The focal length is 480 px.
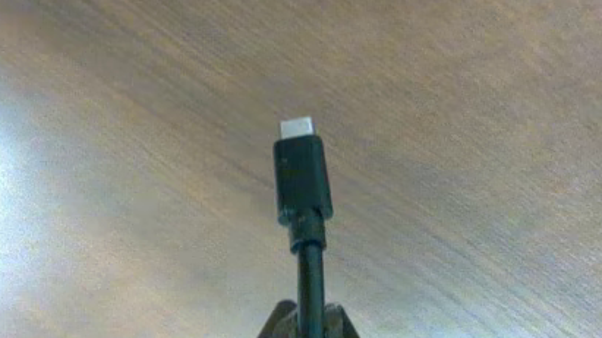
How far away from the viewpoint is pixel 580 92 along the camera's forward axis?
0.174 metres

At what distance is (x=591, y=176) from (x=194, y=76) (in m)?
0.158

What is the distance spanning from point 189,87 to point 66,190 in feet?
0.218

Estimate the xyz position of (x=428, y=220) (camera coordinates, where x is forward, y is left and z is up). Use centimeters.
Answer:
(18.7, -5.0, -2.0)

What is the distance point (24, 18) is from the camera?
181 mm

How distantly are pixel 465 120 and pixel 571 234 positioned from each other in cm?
6.3

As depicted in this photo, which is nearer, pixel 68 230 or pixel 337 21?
pixel 337 21

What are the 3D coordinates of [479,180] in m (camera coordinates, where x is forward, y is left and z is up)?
(0.183, -0.070, -0.005)

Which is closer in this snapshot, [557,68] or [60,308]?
[557,68]

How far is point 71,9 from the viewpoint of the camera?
0.179 metres

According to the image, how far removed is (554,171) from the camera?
180 mm

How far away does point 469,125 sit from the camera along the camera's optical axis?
0.179 meters

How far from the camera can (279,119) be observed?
7.20 inches

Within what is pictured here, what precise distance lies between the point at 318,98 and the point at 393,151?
3.5 centimetres

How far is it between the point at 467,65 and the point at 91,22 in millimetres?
143

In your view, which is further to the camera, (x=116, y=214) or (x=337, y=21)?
(x=116, y=214)

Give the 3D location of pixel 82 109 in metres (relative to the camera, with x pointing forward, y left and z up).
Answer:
(0.187, 0.085, 0.023)

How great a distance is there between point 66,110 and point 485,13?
0.164m

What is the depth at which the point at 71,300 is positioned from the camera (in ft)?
0.669

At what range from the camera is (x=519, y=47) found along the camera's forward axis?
0.565 ft

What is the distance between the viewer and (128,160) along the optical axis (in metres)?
0.190
